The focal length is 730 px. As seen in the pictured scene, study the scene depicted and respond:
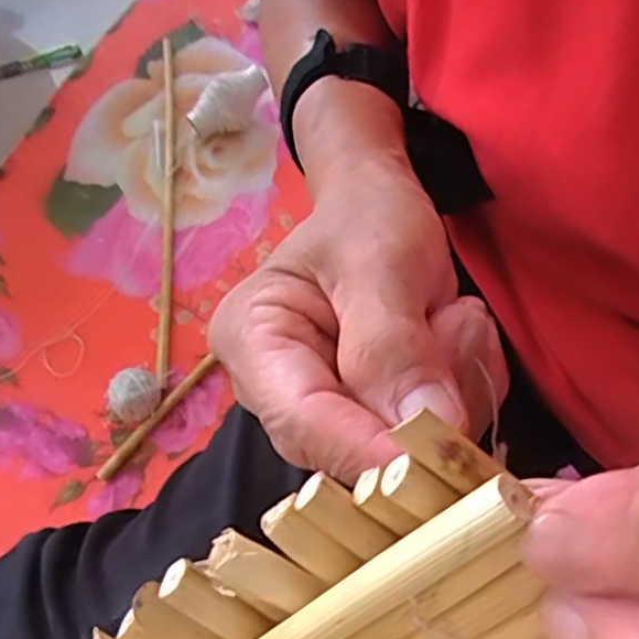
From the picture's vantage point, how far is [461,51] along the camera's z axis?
0.904ft

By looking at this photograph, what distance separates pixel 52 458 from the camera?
0.672m

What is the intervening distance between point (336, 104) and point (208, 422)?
447 mm

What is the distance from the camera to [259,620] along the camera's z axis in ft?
0.526

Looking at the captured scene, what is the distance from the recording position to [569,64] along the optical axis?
0.813 feet

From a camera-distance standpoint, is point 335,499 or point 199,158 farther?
point 199,158

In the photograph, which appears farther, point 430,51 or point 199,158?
point 199,158

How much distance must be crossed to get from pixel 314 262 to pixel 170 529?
11.3cm

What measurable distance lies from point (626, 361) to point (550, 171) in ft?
0.330

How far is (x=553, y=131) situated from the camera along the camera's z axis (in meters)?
0.261

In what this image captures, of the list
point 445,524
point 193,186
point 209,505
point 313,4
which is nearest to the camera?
point 445,524

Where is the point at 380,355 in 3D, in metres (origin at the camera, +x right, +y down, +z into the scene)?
(0.015, 0.009, 0.180)

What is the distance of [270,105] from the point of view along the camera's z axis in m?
0.924

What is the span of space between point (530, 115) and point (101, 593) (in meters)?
0.222

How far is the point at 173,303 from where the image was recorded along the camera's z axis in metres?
0.762

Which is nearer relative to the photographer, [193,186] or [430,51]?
[430,51]

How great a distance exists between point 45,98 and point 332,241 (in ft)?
2.922

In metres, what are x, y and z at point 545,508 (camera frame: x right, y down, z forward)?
(0.039, 0.032, 0.125)

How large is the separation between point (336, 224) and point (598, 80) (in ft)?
0.343

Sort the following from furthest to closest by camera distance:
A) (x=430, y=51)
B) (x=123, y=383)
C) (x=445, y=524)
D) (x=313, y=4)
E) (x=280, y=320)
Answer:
(x=123, y=383), (x=313, y=4), (x=430, y=51), (x=280, y=320), (x=445, y=524)

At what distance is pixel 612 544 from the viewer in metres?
0.118

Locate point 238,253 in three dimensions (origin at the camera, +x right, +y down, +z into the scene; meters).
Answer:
(-0.088, -0.071, 0.795)

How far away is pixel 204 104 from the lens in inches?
34.64
